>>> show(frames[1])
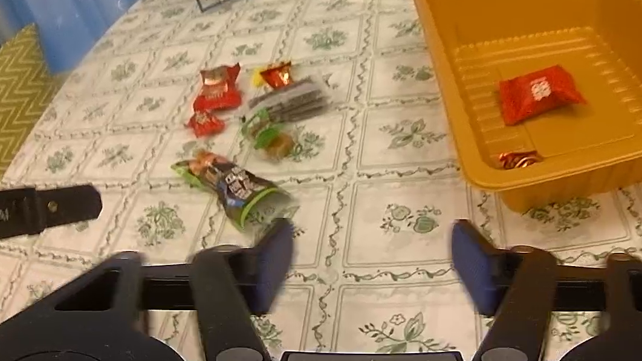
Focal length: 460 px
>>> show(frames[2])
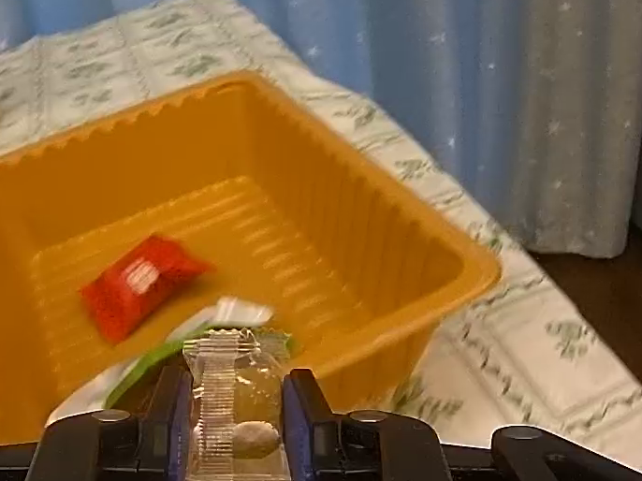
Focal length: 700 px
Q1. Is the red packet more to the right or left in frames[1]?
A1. Right

